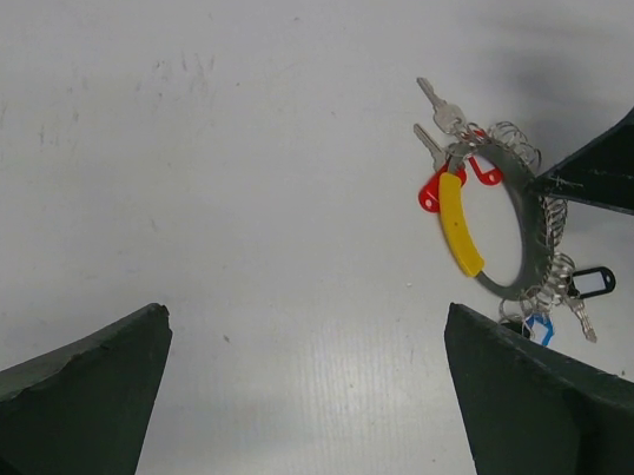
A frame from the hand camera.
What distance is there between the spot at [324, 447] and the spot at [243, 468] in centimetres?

5.3

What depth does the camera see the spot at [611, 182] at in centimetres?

32.6

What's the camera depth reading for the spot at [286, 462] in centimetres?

28.7

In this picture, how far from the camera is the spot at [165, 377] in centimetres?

28.5

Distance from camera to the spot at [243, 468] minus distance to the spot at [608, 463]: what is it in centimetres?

21.3

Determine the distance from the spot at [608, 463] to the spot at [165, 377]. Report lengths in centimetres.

26.4

